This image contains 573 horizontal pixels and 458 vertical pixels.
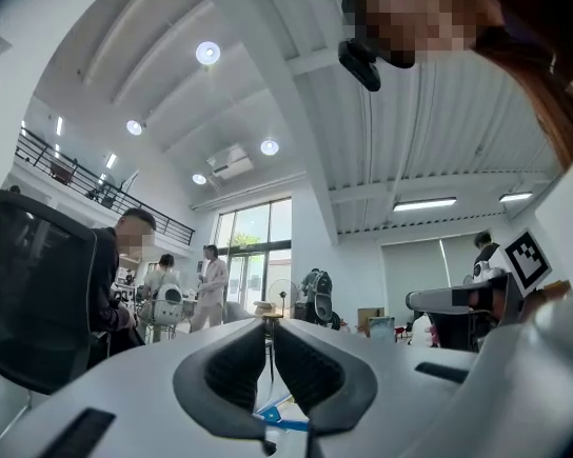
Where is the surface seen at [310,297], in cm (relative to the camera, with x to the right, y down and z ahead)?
(46.8, 130.0, 288.2)

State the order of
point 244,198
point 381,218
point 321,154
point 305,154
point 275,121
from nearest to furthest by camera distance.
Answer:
point 305,154 < point 321,154 < point 381,218 < point 275,121 < point 244,198

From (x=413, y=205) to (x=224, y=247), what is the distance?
6265 millimetres

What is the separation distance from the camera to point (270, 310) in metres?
4.186

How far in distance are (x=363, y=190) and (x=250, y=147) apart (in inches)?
182.40

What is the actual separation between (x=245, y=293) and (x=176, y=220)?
4.497 m

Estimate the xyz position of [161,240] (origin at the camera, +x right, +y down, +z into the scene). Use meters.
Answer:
(-4.912, 0.385, 5.245)

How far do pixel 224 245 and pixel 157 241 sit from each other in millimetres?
2745

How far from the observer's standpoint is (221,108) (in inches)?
168.54

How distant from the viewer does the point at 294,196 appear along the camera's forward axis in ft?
18.776

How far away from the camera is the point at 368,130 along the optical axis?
1.739m

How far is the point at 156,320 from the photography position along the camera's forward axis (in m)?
1.162

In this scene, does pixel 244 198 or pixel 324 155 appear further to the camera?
pixel 244 198

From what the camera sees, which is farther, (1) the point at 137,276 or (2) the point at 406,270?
(1) the point at 137,276

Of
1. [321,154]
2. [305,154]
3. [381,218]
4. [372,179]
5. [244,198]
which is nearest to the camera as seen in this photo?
[305,154]

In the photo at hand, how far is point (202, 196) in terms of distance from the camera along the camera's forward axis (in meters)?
7.276

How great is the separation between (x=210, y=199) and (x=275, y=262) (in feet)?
14.357

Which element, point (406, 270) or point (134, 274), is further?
point (134, 274)

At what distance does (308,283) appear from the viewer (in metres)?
3.019

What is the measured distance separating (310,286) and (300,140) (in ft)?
8.086

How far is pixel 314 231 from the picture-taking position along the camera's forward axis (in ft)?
16.175

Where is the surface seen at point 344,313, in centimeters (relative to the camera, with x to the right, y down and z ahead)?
(154.4, 214.3, 371.1)

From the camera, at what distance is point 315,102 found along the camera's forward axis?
4.933ft
